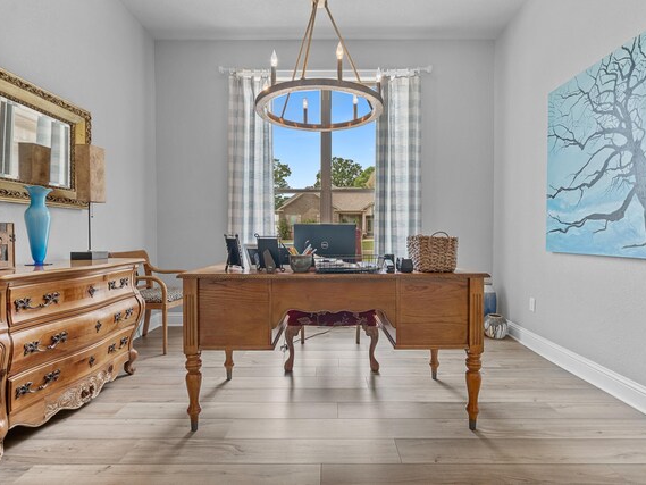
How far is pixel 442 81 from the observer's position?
3.95 metres

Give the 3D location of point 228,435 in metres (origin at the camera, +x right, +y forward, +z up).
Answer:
(-0.47, 1.82, -0.96)

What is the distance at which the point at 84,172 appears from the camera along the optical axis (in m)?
2.69

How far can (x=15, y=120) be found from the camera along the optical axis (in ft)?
7.56

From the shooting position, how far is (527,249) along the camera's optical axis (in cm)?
327

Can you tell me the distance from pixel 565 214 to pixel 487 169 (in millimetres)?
1444

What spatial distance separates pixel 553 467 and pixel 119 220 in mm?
3700

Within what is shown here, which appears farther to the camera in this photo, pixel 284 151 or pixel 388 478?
pixel 284 151

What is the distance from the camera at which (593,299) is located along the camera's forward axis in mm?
2424

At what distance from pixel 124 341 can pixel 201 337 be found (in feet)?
3.43

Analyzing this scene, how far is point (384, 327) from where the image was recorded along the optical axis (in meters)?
2.09

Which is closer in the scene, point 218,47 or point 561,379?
point 561,379

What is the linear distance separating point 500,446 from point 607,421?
2.37 ft

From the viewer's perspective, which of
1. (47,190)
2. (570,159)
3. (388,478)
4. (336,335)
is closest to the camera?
(388,478)

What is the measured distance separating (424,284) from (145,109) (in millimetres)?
3597

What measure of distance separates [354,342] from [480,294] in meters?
1.80

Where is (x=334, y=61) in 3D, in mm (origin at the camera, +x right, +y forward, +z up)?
(128, 3949, 1977)

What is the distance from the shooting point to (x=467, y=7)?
3.42 meters

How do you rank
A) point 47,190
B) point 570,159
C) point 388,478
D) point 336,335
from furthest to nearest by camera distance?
point 336,335 → point 570,159 → point 47,190 → point 388,478

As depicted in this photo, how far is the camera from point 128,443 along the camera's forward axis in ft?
5.78

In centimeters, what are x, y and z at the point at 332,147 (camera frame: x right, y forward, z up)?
(11, 419, 111)

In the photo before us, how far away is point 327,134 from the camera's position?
164 inches

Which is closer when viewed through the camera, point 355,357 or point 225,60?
point 355,357
